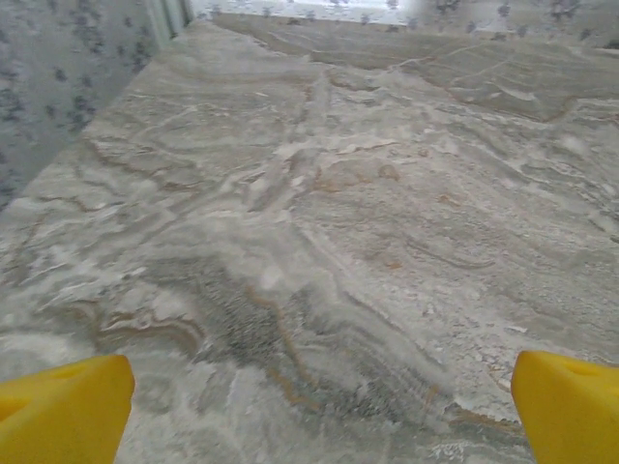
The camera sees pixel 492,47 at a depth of 37 cm.
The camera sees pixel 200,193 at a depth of 25 cm.
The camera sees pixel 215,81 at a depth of 34 cm.
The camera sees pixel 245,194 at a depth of 24 cm.
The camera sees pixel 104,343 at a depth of 18 cm.
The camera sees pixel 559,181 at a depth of 25 cm.
